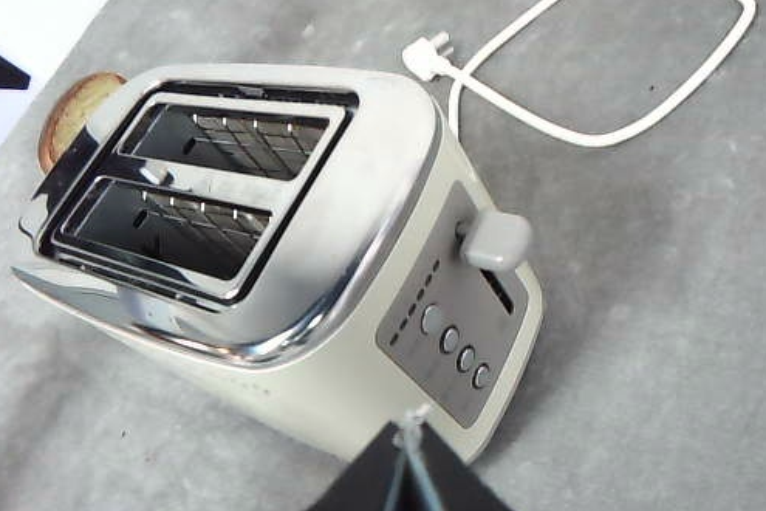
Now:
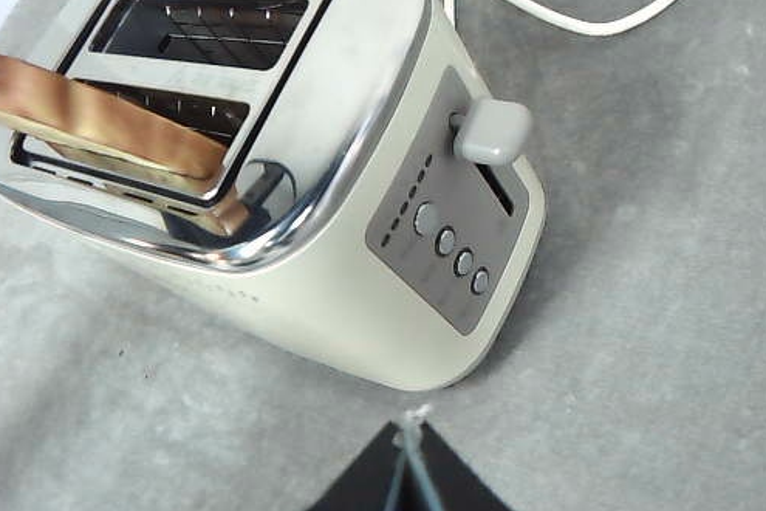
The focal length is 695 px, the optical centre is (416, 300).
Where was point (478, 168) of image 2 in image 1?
[482, 272]
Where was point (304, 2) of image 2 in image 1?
[325, 120]
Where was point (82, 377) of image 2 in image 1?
[83, 457]
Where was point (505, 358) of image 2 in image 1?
[504, 451]
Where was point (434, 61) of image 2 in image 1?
[443, 177]
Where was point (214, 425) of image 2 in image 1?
[213, 510]
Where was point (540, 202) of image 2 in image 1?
[539, 300]
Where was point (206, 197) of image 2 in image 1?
[227, 296]
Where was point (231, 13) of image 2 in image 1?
[255, 123]
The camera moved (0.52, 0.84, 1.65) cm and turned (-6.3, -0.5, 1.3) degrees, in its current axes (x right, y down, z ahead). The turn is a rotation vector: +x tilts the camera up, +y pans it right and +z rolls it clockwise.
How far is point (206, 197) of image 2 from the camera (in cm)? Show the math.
Same point in image 1: (227, 296)
Lens distortion: small
With the camera's turn undone = (227, 296) rotated by (6.3, 0.5, -1.3) degrees = (231, 224)
Disparity in y = 224 - 197 = 27 px
Pixels from centre = 224 - 300 = -76 px
Depth = (focal length * move down - pixels from centre * move ahead) / disparity = (695 * 0.84 - (-76) * 1.65) / 27 = (583.8 - (-125.4)) / 27 = 709.2 / 27 = 26.3 cm
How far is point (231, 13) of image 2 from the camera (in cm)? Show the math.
Same point in image 1: (255, 123)
Lens distortion: small
With the camera's turn undone = (255, 123) rotated by (6.3, 0.5, -1.3) degrees = (251, 43)
Disparity in y = 43 - 13 = 30 px
Pixels from centre = 43 - 300 = -257 px
Depth = (focal length * move down - pixels from centre * move ahead) / disparity = (695 * 0.84 - (-257) * 1.65) / 30 = (583.8 - (-424.05)) / 30 = 1007.85 / 30 = 33.6 cm
